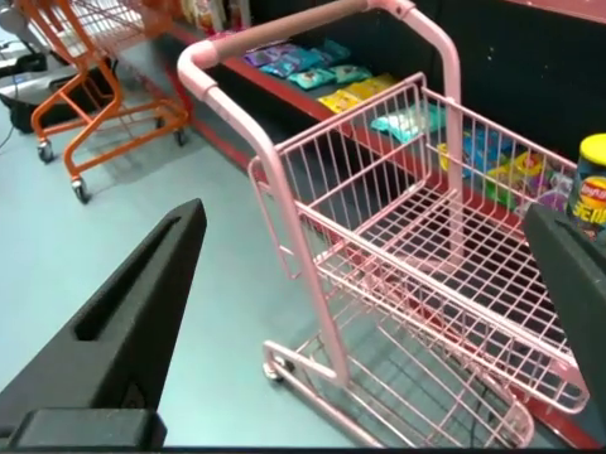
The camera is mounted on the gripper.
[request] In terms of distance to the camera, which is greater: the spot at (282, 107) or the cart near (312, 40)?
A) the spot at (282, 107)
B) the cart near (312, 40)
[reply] A) the spot at (282, 107)
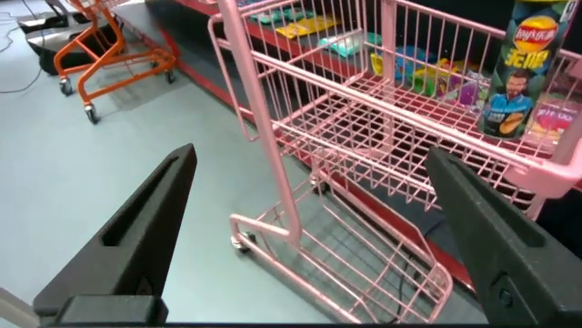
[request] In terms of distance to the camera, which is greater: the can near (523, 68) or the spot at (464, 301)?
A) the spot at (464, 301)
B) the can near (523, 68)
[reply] A) the spot at (464, 301)
